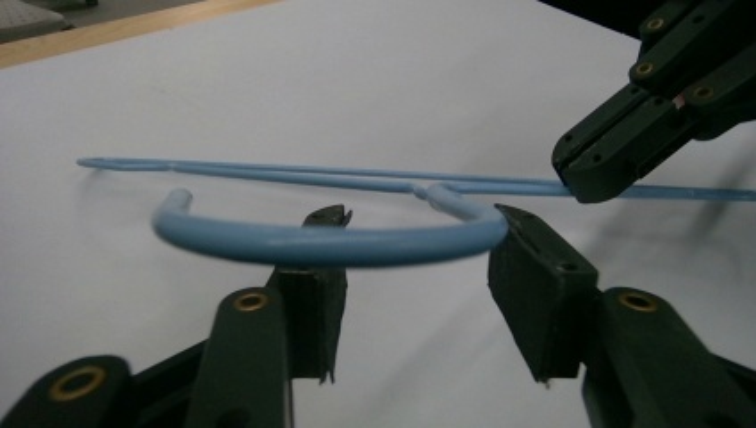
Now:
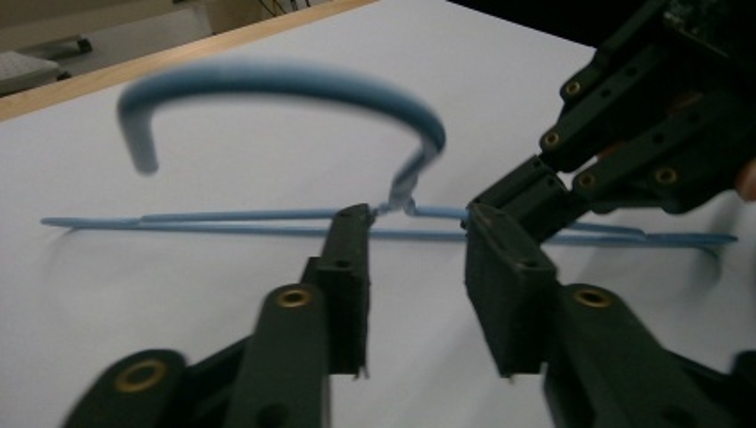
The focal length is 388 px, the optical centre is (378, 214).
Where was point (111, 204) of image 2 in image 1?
[139, 148]
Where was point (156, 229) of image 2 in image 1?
[185, 175]
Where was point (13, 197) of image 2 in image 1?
[41, 135]
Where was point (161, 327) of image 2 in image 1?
[194, 268]
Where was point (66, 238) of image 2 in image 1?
[96, 178]
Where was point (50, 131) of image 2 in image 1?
[74, 73]
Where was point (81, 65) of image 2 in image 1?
[86, 18]
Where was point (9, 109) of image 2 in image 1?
[29, 50]
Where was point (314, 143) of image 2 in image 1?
[343, 102]
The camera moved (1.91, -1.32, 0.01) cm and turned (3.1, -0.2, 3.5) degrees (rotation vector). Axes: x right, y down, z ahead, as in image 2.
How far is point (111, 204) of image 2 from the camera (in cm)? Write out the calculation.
Match in image 1: (139, 148)
Lens distortion: small
With the camera's turn undone = (139, 148) rotated by (-3.1, 0.2, -3.5) degrees = (140, 184)
Parallax in x = 140 - 111 = 29 px
Pixels from centre = 140 - 378 = -238 px
Depth = (focal length * move right - pixels from centre * move ahead) / parallax = (388 * 1.91 - (-238) * 0.01) / 29 = (741.08 - (-2.38)) / 29 = 743.46 / 29 = 25.6 cm
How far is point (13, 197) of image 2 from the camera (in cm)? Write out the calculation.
Match in image 1: (41, 135)
Lens distortion: small
With the camera's turn undone = (41, 135) rotated by (-3.1, 0.2, -3.5) degrees = (43, 177)
Parallax in x = 43 - 13 = 30 px
Pixels from centre = 43 - 378 = -335 px
Depth = (focal length * move right - pixels from centre * move ahead) / parallax = (388 * 1.91 - (-335) * 0.01) / 30 = (741.08 - (-3.35)) / 30 = 744.43 / 30 = 24.8 cm
